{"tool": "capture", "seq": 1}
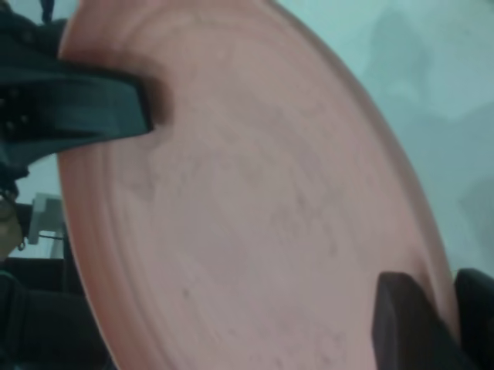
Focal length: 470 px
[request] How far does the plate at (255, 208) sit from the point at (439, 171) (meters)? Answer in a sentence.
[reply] Going straight from the point at (439, 171) to the plate at (255, 208) covers 0.167 meters.
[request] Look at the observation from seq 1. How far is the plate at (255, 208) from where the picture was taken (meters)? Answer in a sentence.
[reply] The estimated depth of the plate at (255, 208) from the camera is 0.169 meters.
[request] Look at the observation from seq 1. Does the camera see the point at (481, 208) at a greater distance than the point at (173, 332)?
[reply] yes
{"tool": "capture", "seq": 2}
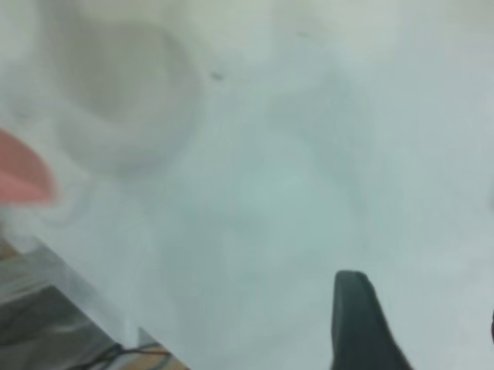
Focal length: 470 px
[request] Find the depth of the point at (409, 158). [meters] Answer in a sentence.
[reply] The depth of the point at (409, 158) is 0.223 meters.
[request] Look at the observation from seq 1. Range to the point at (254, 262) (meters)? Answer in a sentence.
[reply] The camera sees the point at (254, 262) at a depth of 0.173 meters.
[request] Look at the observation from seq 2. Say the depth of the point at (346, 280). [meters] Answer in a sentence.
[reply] The depth of the point at (346, 280) is 0.116 meters.
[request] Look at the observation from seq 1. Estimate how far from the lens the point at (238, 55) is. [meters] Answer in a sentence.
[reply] The distance between the lens and the point at (238, 55) is 0.157 meters.
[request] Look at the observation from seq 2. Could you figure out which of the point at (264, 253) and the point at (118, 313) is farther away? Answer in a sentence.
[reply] When the point at (264, 253) and the point at (118, 313) are compared by camera distance, the farther is the point at (118, 313).
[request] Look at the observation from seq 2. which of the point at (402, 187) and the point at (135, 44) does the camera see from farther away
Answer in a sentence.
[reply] Of the point at (402, 187) and the point at (135, 44), the more distant from the viewpoint is the point at (135, 44).
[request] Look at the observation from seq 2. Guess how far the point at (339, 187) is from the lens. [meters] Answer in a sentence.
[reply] The distance between the lens and the point at (339, 187) is 0.251 meters.
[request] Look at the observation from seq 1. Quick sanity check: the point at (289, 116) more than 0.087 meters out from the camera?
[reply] yes
